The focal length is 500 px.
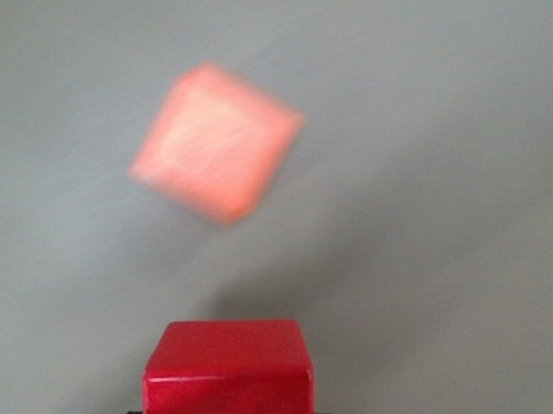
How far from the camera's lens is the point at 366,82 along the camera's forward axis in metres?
0.27

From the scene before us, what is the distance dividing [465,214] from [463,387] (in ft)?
0.33

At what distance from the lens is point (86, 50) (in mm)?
252

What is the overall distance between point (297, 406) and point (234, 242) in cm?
13.7

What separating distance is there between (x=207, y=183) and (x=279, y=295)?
8.5 cm

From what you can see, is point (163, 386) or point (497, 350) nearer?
point (163, 386)

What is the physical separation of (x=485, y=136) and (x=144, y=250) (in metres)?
0.20

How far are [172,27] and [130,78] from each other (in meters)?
0.03

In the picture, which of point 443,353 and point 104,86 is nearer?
point 104,86

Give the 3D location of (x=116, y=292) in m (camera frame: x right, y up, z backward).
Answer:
(-0.084, -0.045, -0.255)

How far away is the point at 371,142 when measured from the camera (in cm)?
27.4

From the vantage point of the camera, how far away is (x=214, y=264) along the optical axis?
0.860 ft

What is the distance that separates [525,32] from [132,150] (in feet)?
0.73

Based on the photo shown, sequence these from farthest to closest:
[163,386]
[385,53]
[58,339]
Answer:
[385,53] > [58,339] > [163,386]

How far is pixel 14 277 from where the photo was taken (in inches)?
9.74

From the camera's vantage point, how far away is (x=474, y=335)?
0.28 m

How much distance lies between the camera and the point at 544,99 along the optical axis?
11.35 inches

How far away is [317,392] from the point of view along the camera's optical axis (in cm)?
27.1

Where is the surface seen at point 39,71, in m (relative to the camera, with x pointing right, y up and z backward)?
(-0.118, 0.067, -0.249)

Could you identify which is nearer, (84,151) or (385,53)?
(84,151)

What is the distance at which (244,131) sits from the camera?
21.5 centimetres

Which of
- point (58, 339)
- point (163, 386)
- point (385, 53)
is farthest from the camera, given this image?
point (385, 53)

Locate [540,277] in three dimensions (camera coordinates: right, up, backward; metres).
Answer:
(0.153, -0.041, -0.290)
